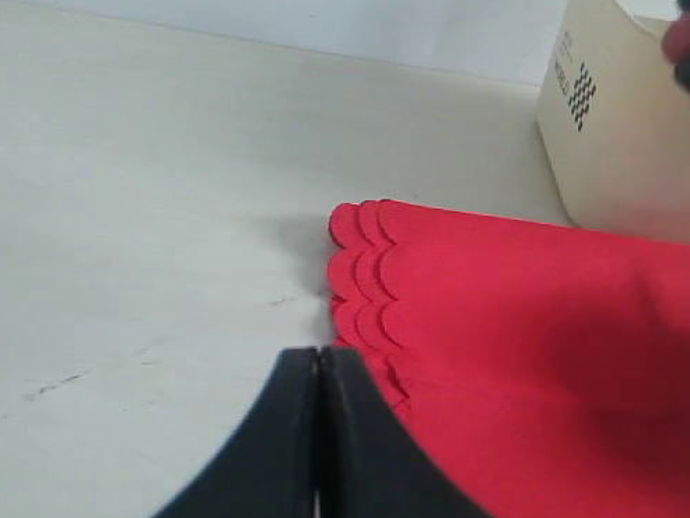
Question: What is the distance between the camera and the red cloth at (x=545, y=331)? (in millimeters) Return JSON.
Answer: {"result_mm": 370}

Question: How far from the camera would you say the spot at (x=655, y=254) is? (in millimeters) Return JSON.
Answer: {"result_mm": 420}

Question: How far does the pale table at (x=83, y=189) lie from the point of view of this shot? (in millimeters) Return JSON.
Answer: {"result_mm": 424}

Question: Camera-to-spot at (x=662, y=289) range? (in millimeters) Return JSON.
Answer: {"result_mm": 402}

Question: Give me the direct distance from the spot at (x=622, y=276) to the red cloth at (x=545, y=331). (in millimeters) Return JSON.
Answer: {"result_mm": 70}

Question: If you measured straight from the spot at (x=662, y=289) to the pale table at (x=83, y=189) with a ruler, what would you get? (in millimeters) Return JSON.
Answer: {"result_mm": 348}

